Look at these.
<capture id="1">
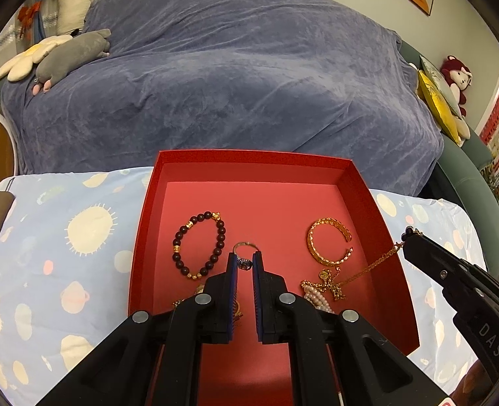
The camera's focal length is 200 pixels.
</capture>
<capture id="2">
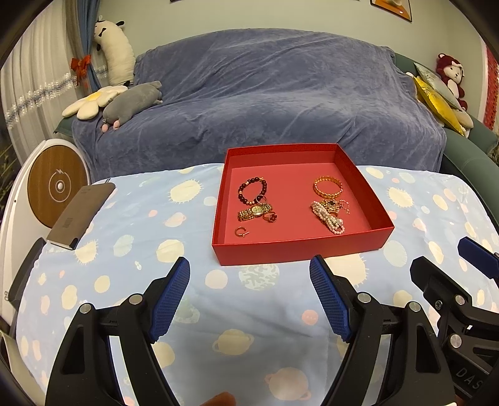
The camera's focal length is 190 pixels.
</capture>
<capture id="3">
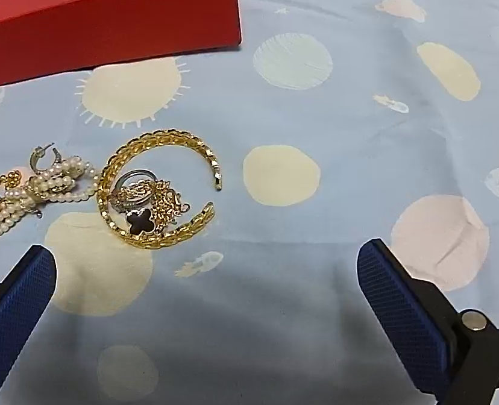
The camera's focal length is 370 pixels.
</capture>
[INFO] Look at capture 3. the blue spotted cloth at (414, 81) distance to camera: 19.2 centimetres
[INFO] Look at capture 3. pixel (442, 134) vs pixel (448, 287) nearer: pixel (448, 287)
